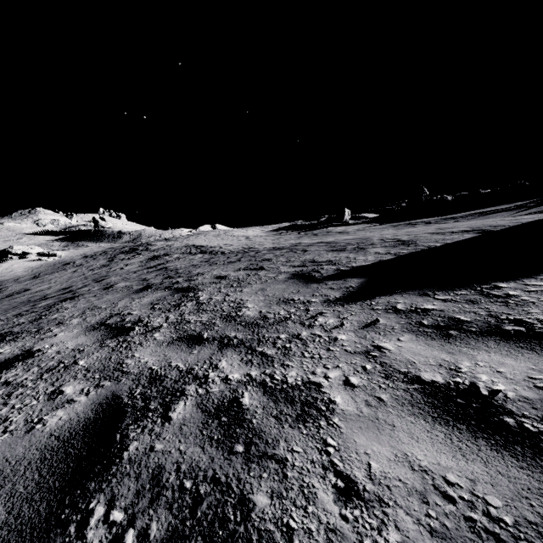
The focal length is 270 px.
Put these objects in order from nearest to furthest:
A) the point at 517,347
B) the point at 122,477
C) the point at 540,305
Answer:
the point at 122,477
the point at 517,347
the point at 540,305

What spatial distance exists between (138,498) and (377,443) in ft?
3.39

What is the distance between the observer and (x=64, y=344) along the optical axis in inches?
128

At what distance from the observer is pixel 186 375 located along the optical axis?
2.07 m

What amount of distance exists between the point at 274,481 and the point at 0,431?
182 centimetres

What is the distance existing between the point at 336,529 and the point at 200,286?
528 cm

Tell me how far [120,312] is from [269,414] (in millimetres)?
3906

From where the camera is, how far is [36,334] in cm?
390

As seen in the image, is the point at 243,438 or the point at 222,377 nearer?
the point at 243,438

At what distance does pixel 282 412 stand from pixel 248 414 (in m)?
0.20

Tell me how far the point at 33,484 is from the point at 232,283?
4.40 meters

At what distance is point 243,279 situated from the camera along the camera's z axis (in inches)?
231

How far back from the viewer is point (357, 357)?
1966 mm

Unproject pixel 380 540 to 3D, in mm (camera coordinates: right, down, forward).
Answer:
(339, 838, 845)

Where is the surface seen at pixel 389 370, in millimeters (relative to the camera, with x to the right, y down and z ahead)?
(763, 637, 1751)

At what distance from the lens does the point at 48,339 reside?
11.7ft

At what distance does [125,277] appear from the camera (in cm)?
1121

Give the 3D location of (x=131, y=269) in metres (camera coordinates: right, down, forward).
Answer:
(-7.60, -0.11, 14.70)

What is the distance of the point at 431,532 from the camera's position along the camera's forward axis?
848mm

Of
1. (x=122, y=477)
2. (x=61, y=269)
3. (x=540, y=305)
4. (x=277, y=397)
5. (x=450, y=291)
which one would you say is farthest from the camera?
(x=61, y=269)

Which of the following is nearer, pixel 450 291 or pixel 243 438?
pixel 243 438

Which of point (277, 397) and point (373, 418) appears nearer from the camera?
point (373, 418)

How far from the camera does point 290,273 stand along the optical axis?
5711 millimetres
